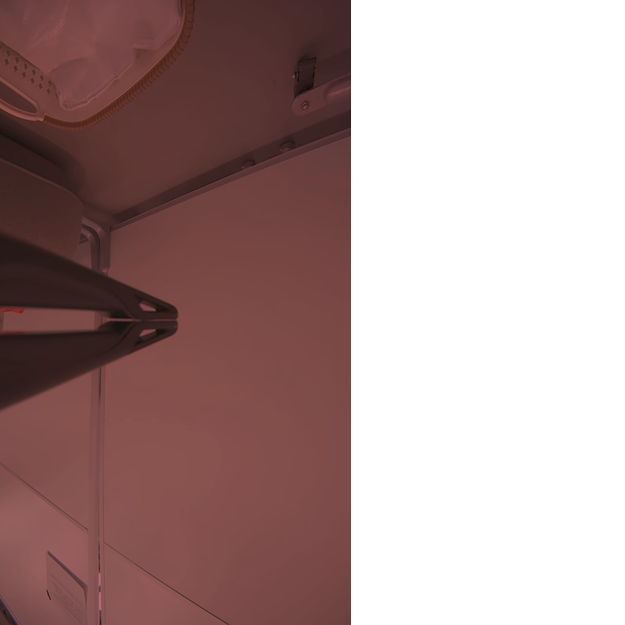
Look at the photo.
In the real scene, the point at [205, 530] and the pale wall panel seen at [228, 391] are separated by 339 millimeters, point to point.
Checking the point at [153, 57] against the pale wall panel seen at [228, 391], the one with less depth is the point at [153, 57].
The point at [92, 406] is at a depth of 857 millimeters.
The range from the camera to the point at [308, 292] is 502 millimeters.
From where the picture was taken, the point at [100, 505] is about 772 millimeters away.
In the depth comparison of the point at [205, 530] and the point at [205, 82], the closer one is the point at [205, 82].
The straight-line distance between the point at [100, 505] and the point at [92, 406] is 322 millimeters.
